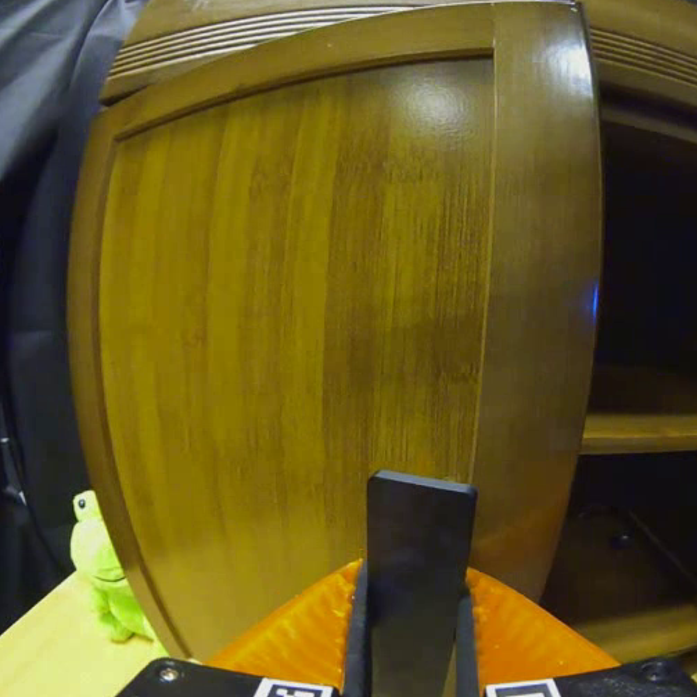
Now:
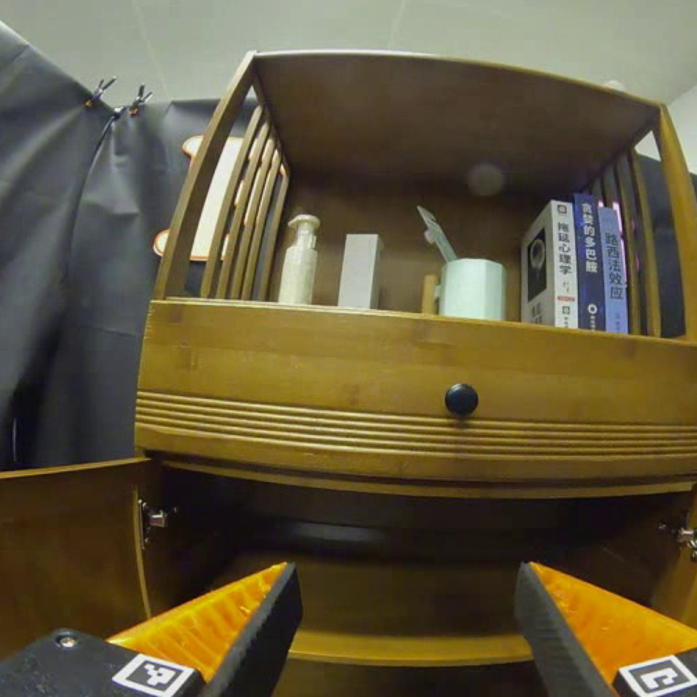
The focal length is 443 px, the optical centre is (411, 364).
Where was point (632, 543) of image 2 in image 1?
out of view
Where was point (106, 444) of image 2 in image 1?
hidden
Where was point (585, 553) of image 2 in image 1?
[693, 349]
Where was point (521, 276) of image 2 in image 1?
hidden
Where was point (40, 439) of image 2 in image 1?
[27, 264]
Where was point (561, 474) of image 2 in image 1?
out of view
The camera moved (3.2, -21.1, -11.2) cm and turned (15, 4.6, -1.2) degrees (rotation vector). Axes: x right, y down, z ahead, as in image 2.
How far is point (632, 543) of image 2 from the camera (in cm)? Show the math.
Same point in image 1: out of view, so can't triangulate
Estimated depth ≈ 44.9 cm
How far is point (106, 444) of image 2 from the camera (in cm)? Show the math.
Same point in image 1: hidden, so can't triangulate
Estimated depth ≈ 63.0 cm
